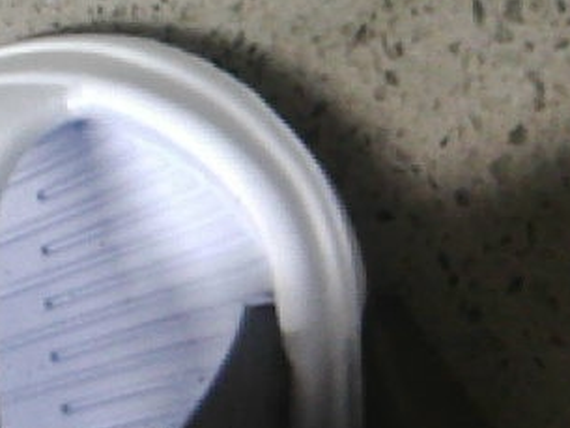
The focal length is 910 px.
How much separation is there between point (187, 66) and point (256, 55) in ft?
0.034

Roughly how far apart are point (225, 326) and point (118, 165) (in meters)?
0.029

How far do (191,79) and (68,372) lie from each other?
0.054 m

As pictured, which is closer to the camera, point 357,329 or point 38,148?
point 357,329

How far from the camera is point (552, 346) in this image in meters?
0.117

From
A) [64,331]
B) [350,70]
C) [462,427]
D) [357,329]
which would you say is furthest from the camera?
[64,331]

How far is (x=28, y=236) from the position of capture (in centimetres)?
15.2

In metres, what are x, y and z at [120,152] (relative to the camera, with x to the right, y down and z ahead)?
(-0.025, -0.009, 0.140)

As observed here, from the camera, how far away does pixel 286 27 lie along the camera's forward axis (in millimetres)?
133

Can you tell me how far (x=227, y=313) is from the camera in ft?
0.450

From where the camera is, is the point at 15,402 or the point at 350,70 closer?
the point at 350,70

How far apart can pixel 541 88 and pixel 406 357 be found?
0.130 feet

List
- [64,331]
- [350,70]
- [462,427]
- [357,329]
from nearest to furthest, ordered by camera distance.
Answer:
[462,427] < [357,329] < [350,70] < [64,331]

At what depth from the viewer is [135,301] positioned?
14.6 centimetres

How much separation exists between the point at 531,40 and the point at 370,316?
4.0 cm

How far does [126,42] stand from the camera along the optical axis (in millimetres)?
143

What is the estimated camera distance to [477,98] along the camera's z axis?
11.8 centimetres

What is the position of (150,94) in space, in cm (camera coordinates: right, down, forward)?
(-1.9, -1.7, 13.2)

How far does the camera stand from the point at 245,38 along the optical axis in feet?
0.449

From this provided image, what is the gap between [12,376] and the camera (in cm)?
15.8

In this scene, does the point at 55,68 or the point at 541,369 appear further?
the point at 55,68

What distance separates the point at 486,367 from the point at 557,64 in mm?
41

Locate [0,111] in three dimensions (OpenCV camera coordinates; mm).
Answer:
(-42, -15, 138)
